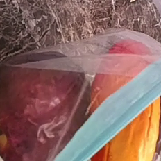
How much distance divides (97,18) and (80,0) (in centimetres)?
4.0

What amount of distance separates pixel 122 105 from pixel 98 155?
0.044 m

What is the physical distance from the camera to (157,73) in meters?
0.088

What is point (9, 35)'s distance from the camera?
218 mm

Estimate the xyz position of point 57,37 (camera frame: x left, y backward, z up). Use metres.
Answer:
(0.026, -0.268, 0.049)

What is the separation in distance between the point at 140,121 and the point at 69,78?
46mm

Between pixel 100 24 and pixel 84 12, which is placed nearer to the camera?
pixel 84 12

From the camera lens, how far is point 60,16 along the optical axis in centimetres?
28.1

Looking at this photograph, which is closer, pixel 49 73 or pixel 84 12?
pixel 49 73

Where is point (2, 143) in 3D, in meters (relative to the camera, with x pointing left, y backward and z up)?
(0.043, -0.126, -0.036)

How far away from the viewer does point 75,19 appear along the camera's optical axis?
0.992 ft

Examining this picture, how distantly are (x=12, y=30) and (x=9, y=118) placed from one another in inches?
4.83

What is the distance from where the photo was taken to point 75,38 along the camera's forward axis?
295 mm

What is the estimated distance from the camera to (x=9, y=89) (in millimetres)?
129

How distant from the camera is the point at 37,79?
0.132 meters

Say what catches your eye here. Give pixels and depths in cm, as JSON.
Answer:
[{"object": "blue zipper strip", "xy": [128, 105], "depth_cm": 8.3}]

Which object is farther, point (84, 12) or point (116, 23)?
point (116, 23)

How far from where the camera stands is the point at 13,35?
0.727 ft
